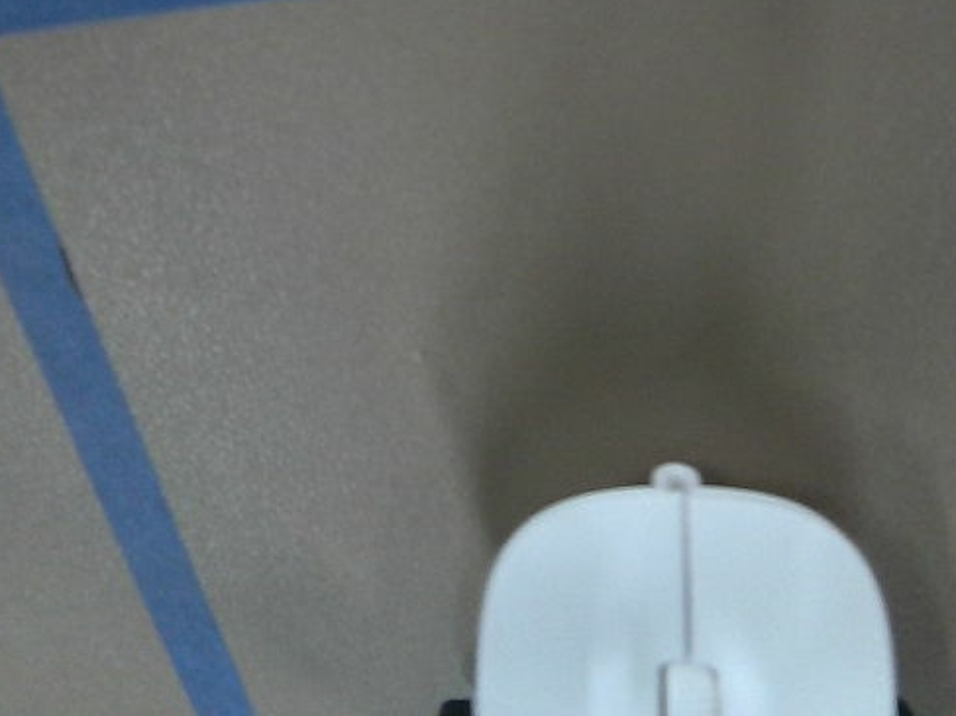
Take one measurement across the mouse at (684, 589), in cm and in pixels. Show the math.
Actual size ~ 5.3 cm
Edges: (485, 589), (880, 589)
Apparent size = 880 - 485 = 395 px
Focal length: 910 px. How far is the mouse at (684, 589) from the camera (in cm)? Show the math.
Distance = focal length * actual size / apparent size = 910 * 5.3 / 395 = 12.2 cm
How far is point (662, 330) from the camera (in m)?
0.128
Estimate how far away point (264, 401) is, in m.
0.134
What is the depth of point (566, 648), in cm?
12.4
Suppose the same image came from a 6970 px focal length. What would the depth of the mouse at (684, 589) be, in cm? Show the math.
Distance = focal length * actual size / apparent size = 6970 * 5.3 / 395 = 93.5 cm
